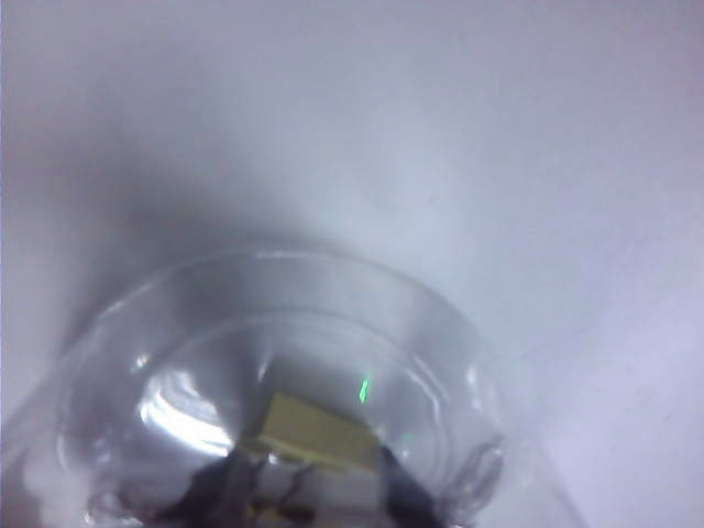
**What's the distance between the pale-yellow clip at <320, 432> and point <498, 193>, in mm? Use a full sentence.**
The distance from the pale-yellow clip at <320, 432> to point <498, 193> is 58mm.

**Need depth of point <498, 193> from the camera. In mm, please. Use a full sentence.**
The distance from the camera to point <498, 193> is 85mm.

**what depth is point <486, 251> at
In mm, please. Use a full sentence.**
The depth of point <486, 251> is 90mm.

